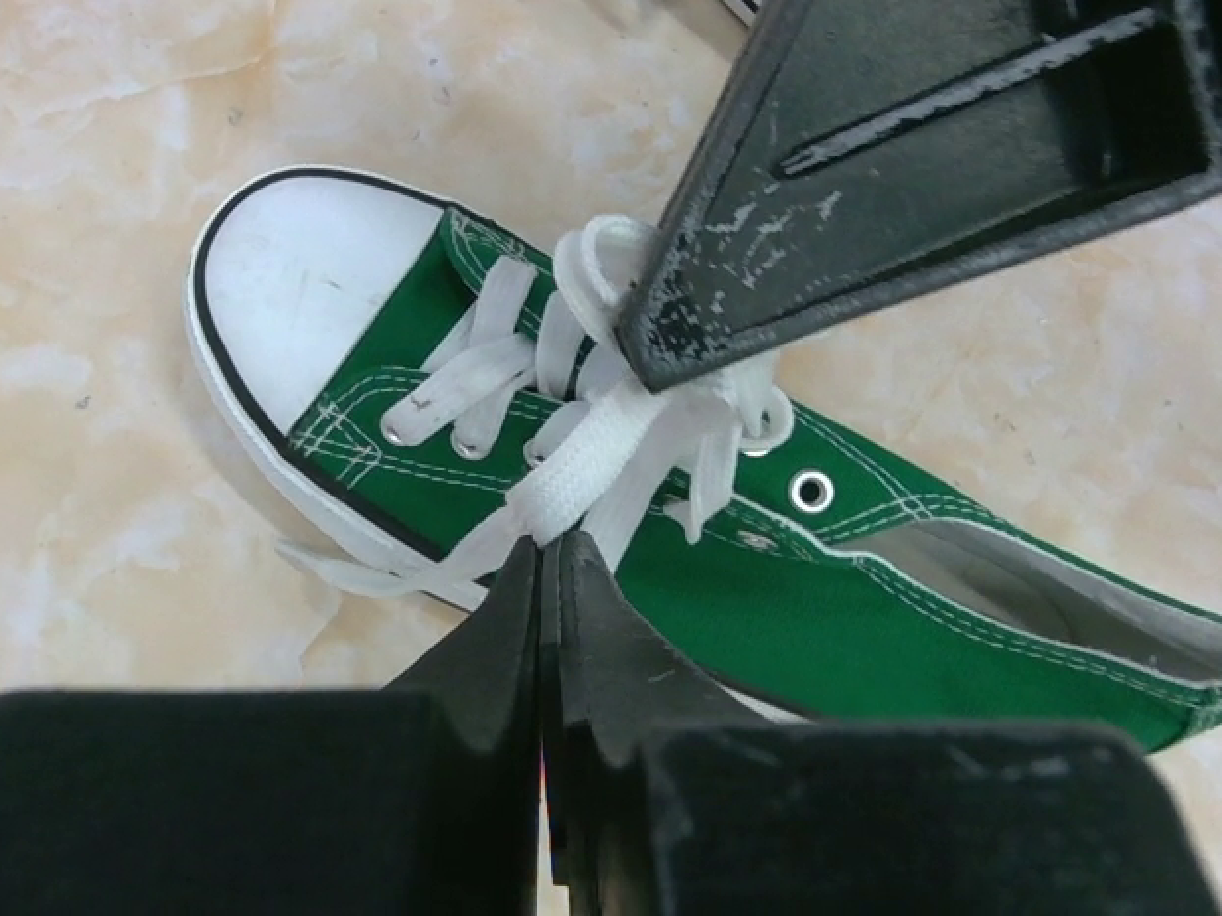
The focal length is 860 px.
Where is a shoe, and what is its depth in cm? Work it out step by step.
Position in the image: (435, 403)
Opposite edges: (188, 321), (1141, 586)
Span in the image = sqrt((1141 - 188)^2 + (586 - 321)^2) = 989 px
True span ≈ 22.2 cm
Distance = focal length * true span / span in the image = 860 * 22.2 / 989 = 19.3 cm
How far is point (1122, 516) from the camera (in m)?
0.26
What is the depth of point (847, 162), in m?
0.12
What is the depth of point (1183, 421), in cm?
27.0
